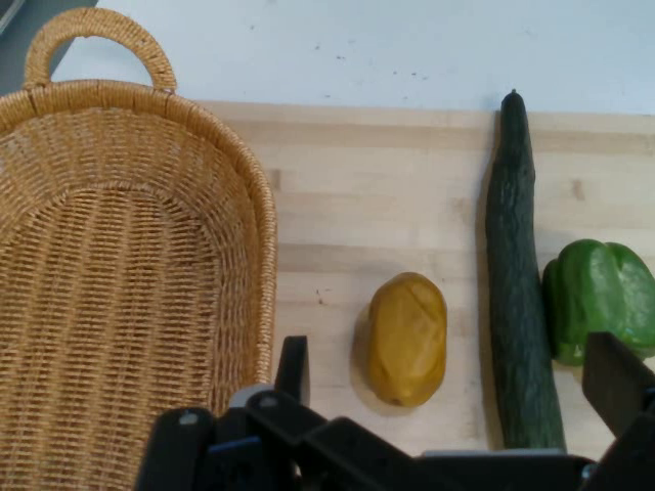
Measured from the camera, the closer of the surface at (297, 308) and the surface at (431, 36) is the surface at (297, 308).
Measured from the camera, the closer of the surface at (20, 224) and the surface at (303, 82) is the surface at (20, 224).
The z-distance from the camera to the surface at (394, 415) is 42.5 centimetres.
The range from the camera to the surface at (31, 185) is 47.6 centimetres.
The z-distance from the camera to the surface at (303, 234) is 48.8 centimetres.
